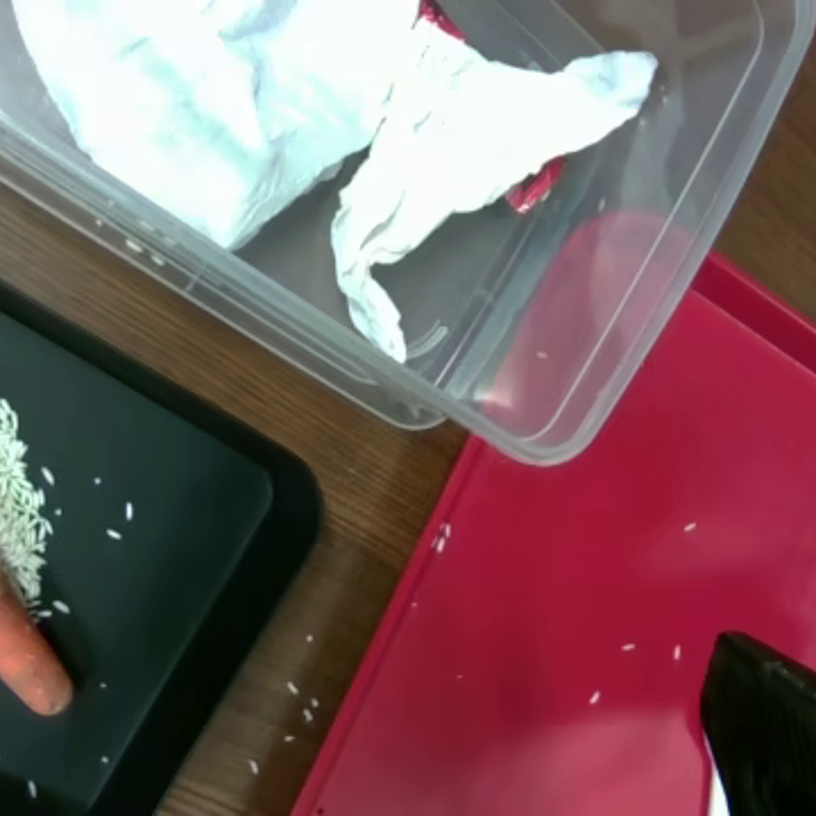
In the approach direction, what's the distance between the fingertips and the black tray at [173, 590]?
15.7 cm
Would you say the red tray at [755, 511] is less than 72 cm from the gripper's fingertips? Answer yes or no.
yes
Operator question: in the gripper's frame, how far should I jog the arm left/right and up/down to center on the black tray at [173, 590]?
left 7.0 cm, down 11.8 cm
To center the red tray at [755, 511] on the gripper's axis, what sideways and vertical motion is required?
right 20.5 cm, down 13.8 cm
